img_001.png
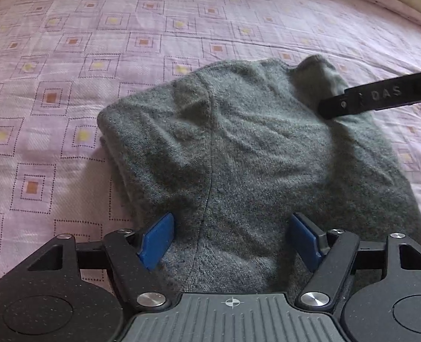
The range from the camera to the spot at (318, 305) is 0.06 m.
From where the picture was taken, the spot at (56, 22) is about 0.26 m away.
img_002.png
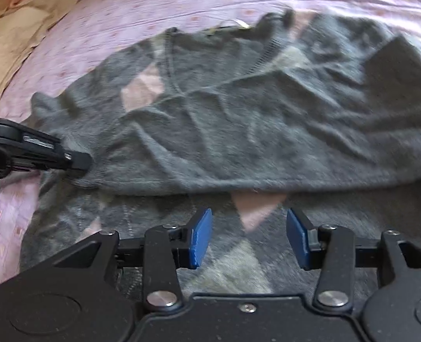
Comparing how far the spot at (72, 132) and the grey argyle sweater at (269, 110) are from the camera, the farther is the spot at (72, 132).
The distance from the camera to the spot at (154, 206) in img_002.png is 0.24 m.
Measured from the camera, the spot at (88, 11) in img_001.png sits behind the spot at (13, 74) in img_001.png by 0.07 m.
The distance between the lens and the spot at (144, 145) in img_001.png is 0.16 m.
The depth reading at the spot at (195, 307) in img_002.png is 0.06 m.
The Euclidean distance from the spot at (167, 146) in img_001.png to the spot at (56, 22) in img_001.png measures 0.24 m.
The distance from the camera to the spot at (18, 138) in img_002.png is 0.20 m.
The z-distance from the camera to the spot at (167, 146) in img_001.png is 0.16 m.
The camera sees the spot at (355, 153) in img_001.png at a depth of 0.19 m.
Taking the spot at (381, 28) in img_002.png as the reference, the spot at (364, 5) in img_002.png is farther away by 0.04 m.
